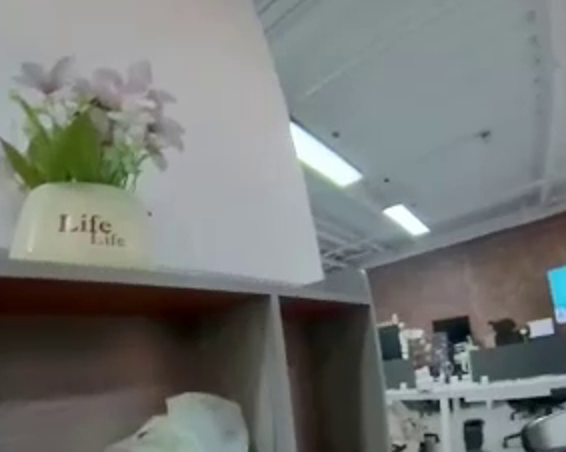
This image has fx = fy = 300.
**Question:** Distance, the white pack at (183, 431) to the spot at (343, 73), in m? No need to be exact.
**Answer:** 2.4 m.

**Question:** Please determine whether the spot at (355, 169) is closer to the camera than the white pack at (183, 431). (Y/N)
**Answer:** N.

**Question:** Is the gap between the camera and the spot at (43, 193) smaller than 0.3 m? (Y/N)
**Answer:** Y.

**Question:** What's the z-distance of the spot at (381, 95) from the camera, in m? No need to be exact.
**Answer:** 2.4 m.

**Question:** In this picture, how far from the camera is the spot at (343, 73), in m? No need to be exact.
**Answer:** 2.2 m.

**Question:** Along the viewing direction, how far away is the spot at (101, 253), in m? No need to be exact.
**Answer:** 0.2 m.

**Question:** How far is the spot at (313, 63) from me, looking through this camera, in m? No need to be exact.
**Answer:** 2.0 m.

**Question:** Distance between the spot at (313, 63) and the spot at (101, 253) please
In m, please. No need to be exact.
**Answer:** 2.2 m.

